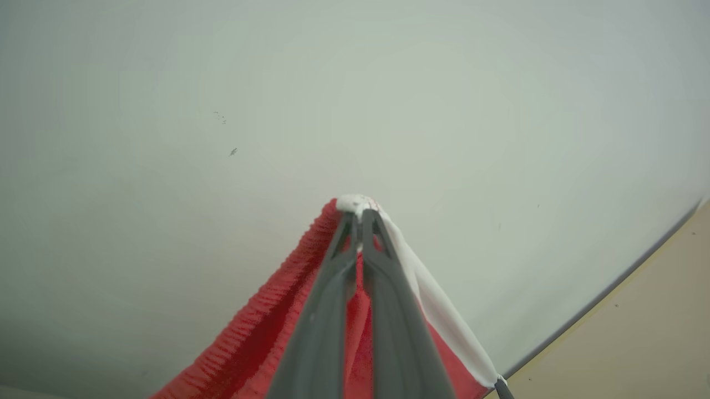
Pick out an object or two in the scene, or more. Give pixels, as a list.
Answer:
- red garment (250, 344)

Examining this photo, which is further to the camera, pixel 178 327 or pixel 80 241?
pixel 178 327

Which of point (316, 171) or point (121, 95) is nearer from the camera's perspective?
point (121, 95)

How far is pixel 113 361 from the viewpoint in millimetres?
334

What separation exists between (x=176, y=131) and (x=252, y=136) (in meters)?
0.07

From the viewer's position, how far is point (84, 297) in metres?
0.28

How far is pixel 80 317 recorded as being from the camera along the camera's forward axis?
0.29m

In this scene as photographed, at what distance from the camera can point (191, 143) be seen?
10.72 inches

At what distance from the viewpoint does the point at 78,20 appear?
19.6 cm

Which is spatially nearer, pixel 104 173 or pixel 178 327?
pixel 104 173

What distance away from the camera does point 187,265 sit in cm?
32.7

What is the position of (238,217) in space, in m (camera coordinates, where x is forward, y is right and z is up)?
(0.330, -0.147, -0.007)

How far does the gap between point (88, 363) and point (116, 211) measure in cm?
22.1

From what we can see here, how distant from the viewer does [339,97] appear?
307 millimetres

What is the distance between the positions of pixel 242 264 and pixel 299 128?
0.20 metres

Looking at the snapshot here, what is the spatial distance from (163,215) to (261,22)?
225 mm

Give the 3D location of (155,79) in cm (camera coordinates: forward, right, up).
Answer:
(23.6, -18.4, 12.0)

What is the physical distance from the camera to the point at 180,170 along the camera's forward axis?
0.914ft
